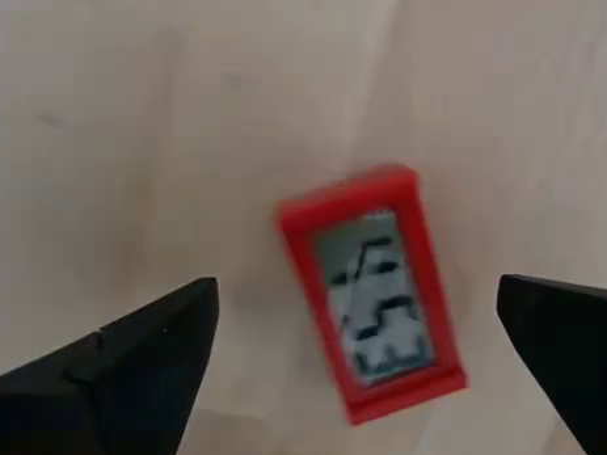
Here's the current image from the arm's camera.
Input: is the surface at 573,147 closer than 9 centimeters to the camera
(Y/N)
Output: N
Input: is the surface at 463,314 closer than 9 centimeters to the camera
(Y/N)
Output: N
Input: is the surface at 422,356 closer than 20 centimeters to the camera
(Y/N)
Output: Y
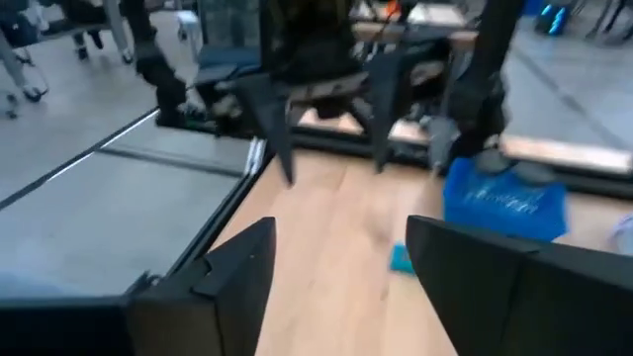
Input: is the surface at 89,275 closer than 300 centimeters to the camera
(Y/N)
Output: Y
Input: is the surface at 534,173 closer than 30 centimeters to the camera
(Y/N)
Output: N
Input: is the surface at 533,202 closer than 60 centimeters to the camera
(Y/N)
Output: Y
